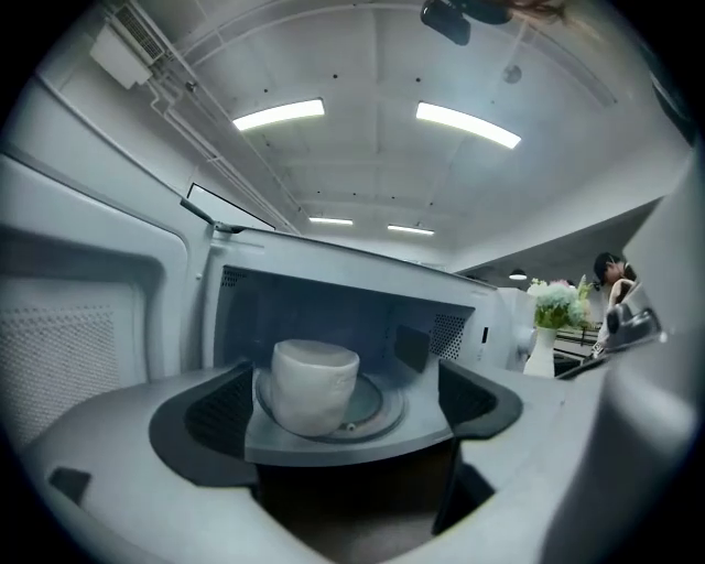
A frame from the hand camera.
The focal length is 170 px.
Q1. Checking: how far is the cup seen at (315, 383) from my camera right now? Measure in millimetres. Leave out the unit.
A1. 140

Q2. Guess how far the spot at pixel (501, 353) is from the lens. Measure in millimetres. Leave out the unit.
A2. 175

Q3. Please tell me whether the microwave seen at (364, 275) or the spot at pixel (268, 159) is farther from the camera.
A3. spot at pixel (268, 159)

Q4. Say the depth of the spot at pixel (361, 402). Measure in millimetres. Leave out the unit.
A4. 231

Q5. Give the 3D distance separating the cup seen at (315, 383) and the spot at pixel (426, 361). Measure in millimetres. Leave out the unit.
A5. 199

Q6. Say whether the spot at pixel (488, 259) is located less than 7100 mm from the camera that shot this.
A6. Yes

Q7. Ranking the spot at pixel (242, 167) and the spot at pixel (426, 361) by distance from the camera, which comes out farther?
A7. spot at pixel (242, 167)

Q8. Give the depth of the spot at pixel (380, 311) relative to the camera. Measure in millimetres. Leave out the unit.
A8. 408

